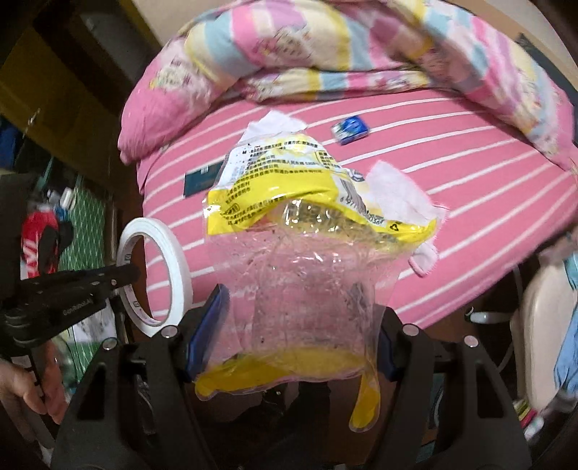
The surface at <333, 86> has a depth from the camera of 0.46 meters.
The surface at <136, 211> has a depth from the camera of 1.10 meters.
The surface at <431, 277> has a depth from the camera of 0.33 meters.
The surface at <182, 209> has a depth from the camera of 0.44 meters.
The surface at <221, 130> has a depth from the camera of 0.49 meters.
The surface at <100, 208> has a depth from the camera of 1.07 meters.
